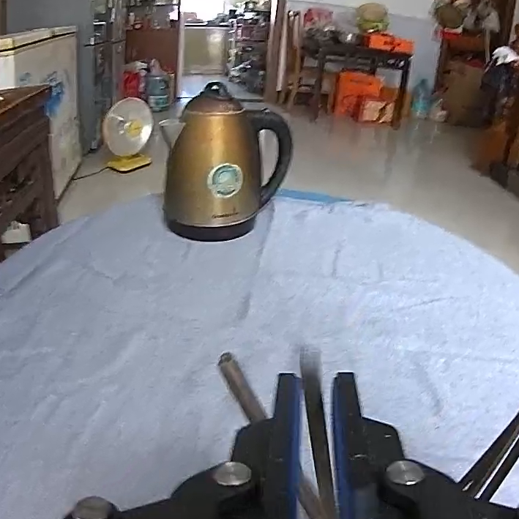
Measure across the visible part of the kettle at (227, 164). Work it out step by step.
Actual size ≈ 24.0 cm
Opposite edges: (224, 84), (231, 239)
Size in the image = sqrt((231 - 224)^2 + (239 - 84)^2) = 155 px
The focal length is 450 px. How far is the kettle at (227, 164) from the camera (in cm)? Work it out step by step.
Distance = focal length * actual size / size in the image = 450 * 24.0 / 155 = 69.7 cm
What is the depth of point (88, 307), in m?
0.505
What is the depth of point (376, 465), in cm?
8.2
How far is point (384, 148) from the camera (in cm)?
342.3
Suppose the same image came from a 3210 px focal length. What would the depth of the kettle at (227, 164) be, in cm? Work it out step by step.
Distance = focal length * actual size / size in the image = 3210 * 24.0 / 155 = 497.0 cm
